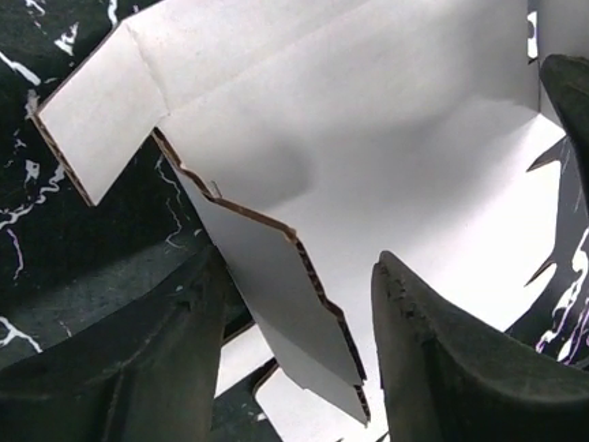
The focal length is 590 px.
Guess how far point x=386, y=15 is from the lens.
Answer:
Around 15.9 centimetres
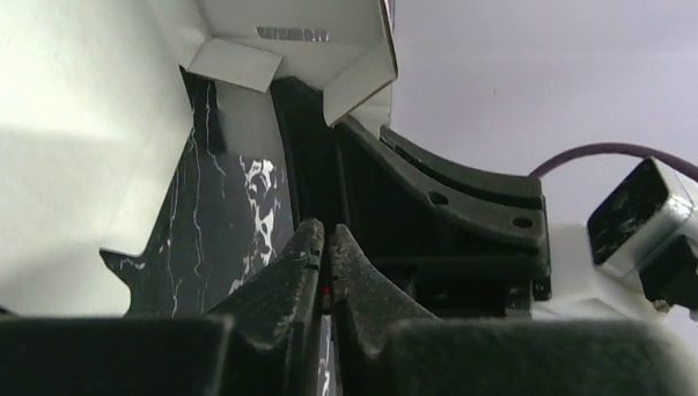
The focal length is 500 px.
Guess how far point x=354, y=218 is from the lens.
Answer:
Around 20.5 centimetres
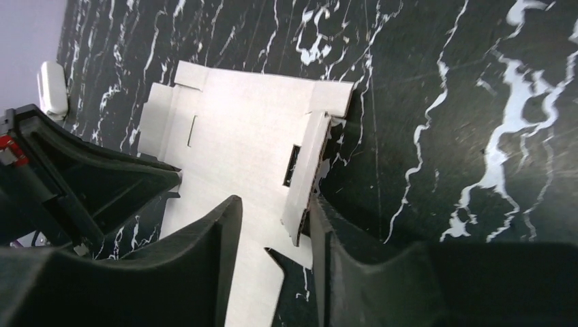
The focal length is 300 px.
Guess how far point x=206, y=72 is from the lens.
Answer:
Around 27.8 centimetres
